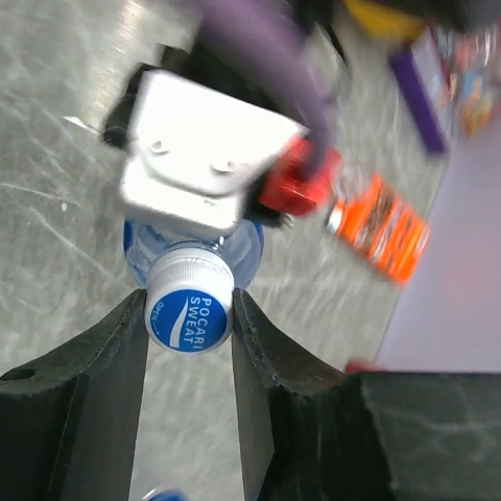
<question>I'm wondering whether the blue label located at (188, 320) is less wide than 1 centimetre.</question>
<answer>no</answer>
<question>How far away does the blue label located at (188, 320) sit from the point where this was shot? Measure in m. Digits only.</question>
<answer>0.134</answer>
